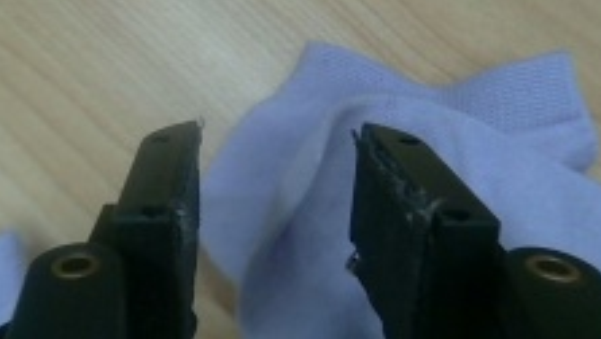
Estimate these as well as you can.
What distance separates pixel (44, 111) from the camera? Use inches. 6.0 inches.
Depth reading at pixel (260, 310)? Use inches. 4.2 inches.
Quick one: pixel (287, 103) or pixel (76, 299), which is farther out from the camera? Pixel (287, 103).
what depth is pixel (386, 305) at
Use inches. 3.4 inches.
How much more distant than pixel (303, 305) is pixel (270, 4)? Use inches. 2.6 inches.
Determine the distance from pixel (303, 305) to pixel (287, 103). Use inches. 2.7 inches.
